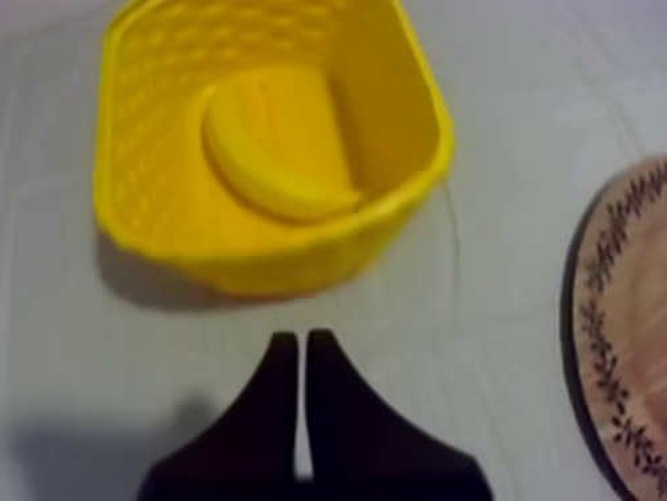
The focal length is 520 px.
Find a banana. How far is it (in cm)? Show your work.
Location: (270, 161)
Endpoints: (216, 165), (337, 128)
Span in pixels = √((337 − 216)² + (165 − 128)²) = 127 px
True span ≈ 9.9 cm
Distance from the camera = focal length × true span / span in pixels = 520 × 9.9 / 127 = 40.5 cm
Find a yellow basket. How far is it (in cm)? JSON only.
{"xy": [147, 187], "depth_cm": 32.8}
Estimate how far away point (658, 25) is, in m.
0.441
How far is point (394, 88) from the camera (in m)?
0.315
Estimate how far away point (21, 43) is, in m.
0.512
